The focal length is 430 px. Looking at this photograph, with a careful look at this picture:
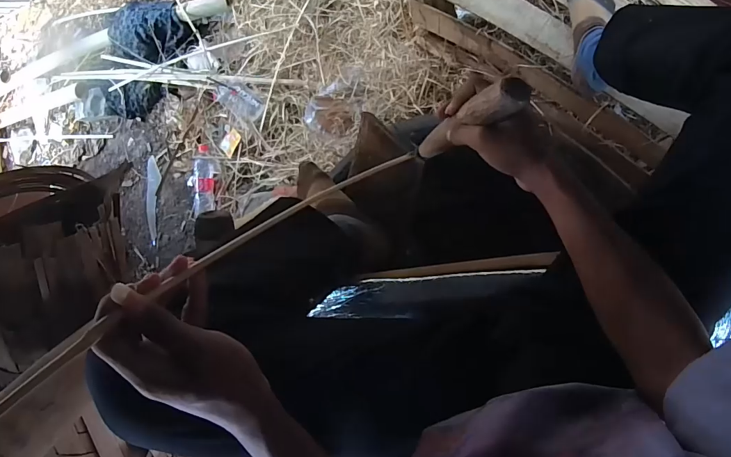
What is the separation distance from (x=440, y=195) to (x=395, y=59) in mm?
381

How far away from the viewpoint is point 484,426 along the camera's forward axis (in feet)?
0.972

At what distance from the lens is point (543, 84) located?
0.685 m

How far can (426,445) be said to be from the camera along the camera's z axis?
313 millimetres

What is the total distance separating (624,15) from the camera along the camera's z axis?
1.496 ft

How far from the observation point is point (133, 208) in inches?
51.91

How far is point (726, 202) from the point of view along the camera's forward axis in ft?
0.815

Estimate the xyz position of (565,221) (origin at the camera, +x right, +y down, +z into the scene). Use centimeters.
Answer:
(17.7, -0.7, 35.2)

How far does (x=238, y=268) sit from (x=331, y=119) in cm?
59.6

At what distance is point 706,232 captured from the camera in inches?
10.49

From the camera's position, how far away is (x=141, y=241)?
4.326ft

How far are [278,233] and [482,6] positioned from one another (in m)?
0.528

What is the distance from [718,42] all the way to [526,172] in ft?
0.772

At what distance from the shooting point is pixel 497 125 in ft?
1.243

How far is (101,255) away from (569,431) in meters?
0.617

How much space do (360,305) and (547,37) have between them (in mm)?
554

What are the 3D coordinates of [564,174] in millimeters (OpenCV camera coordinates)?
(173, -49, 345)

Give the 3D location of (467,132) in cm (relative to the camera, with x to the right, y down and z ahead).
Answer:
(9.5, -9.1, 38.9)
